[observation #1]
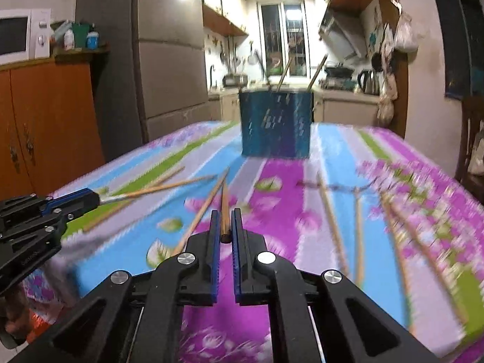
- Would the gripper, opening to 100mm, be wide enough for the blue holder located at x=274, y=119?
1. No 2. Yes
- 1.
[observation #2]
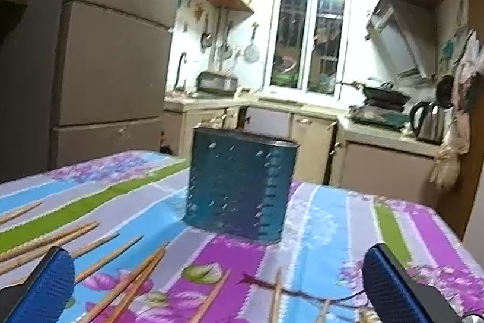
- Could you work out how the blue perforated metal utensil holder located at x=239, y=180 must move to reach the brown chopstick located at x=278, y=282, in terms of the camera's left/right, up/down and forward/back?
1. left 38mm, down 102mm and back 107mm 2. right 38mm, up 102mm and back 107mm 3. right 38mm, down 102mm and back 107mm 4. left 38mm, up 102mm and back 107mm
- 3.
